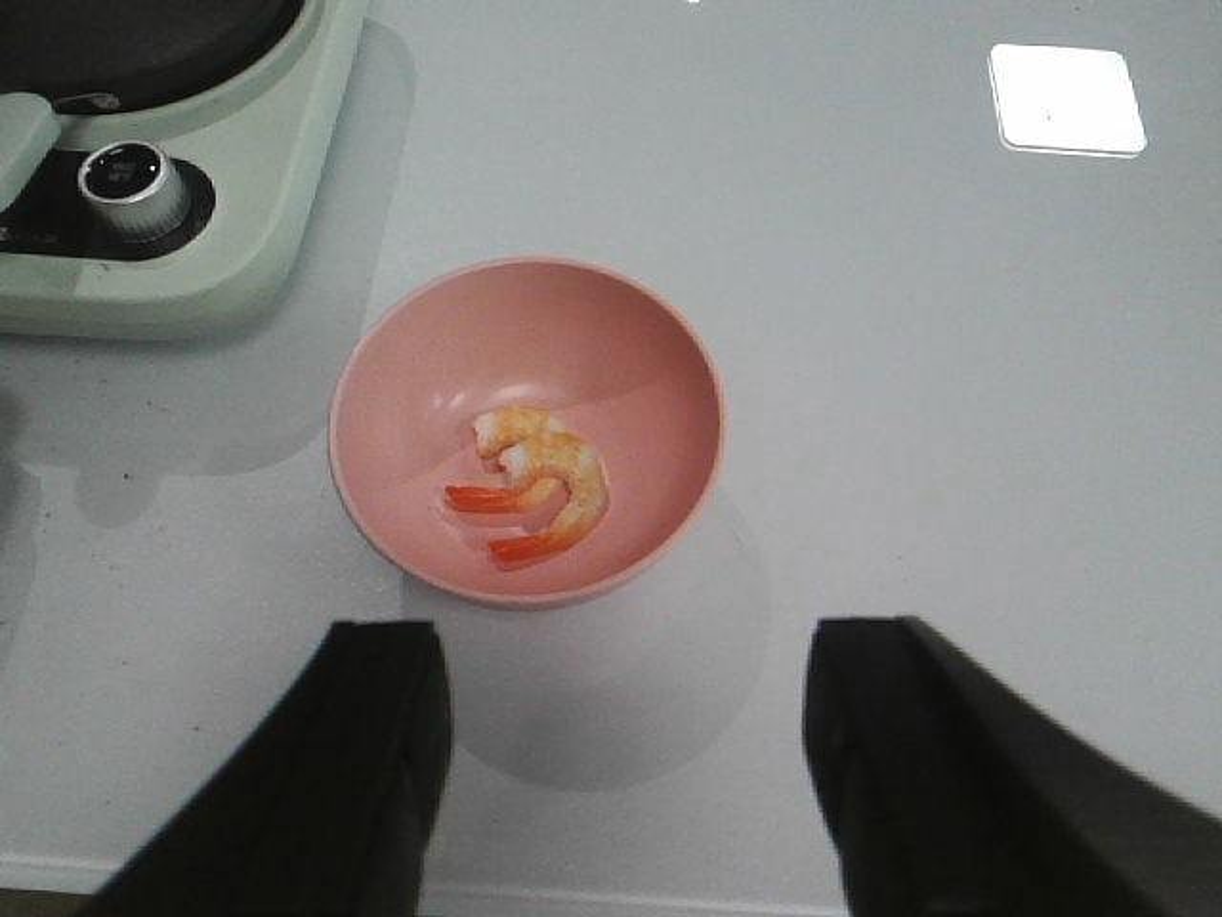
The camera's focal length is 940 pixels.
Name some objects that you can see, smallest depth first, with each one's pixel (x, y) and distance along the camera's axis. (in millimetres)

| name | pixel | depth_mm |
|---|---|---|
| orange shrimp | [566, 457] | 357 |
| pink bowl | [587, 342] | 367 |
| orange shrimp | [505, 426] | 368 |
| white square | [1056, 100] | 482 |

